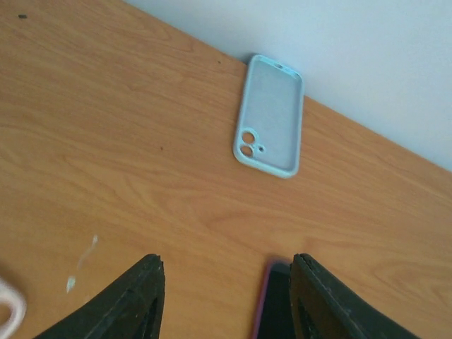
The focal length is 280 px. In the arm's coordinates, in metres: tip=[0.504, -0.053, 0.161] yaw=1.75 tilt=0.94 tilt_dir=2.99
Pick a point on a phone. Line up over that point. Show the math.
Phone: pixel (273, 324)
Spot straight below the gripper: (154, 287)
Offset right in the image ≈ 0.104 m
Offset up in the image ≈ -0.029 m
Image right, in the arm's axes = (cos(yaw), sin(yaw)) = (cos(1.75), sin(1.75)) = (-0.178, 0.984)
Image up, in the arm's axes = (-sin(yaw), cos(yaw)) = (-0.984, -0.178)
Move = offset right × image right + offset up × image up = 0.104 × (-0.178, 0.984) + (-0.029) × (-0.984, -0.178) = (0.010, 0.107) m
New position = tip + move = (0.504, -0.053) + (0.010, 0.107) = (0.514, 0.054) m
Length of the move = √(0.010² + 0.107²) = 0.107 m
Lined up before moving (within 0.02 m)? 0.107 ≥ 0.02, so no
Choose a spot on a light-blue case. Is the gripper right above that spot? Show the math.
Light-blue case: pixel (267, 143)
Spot straight below the gripper: (154, 287)
Offset right in the image ≈ 0.108 m
Offset up in the image ≈ 0.150 m
Image right, in the arm's axes = (cos(yaw), sin(yaw)) = (cos(1.75), sin(1.75)) = (-0.178, 0.984)
Image up, in the arm's axes = (-sin(yaw), cos(yaw)) = (-0.984, -0.178)
Move = offset right × image right + offset up × image up = 0.108 × (-0.178, 0.984) + 0.150 × (-0.984, -0.178) = (-0.167, 0.080) m
New position = tip + move = (0.504, -0.053) + (-0.167, 0.080) = (0.337, 0.027) m
Length of the move = √((-0.167)² + 0.080²) = 0.185 m
Lined up (within 0.02 m)? 0.185 ≥ 0.02, so no
